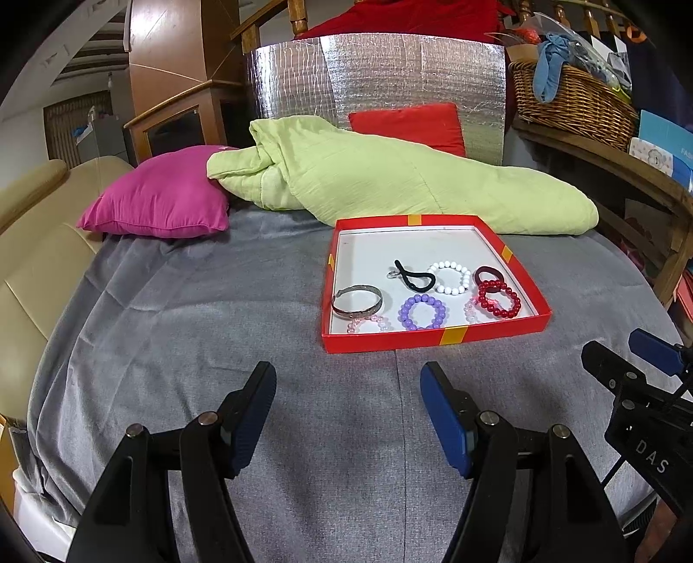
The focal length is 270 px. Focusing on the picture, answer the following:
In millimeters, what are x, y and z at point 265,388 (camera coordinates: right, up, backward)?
(-33, -37, -99)

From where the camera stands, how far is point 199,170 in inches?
18.98

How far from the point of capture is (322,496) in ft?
0.539

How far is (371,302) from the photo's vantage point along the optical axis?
0.327 m

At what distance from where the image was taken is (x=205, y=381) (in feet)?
0.831

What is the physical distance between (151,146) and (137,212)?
616 millimetres

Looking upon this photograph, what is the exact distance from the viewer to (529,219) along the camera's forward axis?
1.359 feet

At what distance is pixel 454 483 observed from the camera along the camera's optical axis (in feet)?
0.526

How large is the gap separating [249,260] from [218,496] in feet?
1.475

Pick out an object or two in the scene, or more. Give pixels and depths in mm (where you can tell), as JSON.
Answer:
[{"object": "red bead bracelet", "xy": [497, 299]}, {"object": "red tray", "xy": [437, 339], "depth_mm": 261}, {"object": "white bead bracelet", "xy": [449, 278]}, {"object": "silver bangle", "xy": [357, 301]}, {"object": "beige sofa", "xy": [34, 243]}, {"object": "green quilt", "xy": [390, 182], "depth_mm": 440}]

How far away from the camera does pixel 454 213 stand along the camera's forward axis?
45.1 cm

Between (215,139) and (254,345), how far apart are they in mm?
818

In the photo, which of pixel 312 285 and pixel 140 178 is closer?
pixel 312 285

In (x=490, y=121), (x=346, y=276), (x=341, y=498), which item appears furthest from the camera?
(x=490, y=121)

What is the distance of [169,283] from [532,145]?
4.448 ft

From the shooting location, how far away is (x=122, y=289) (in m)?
0.400

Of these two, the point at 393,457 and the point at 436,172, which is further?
the point at 436,172

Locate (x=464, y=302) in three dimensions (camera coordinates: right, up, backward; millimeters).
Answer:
(147, -6, -307)
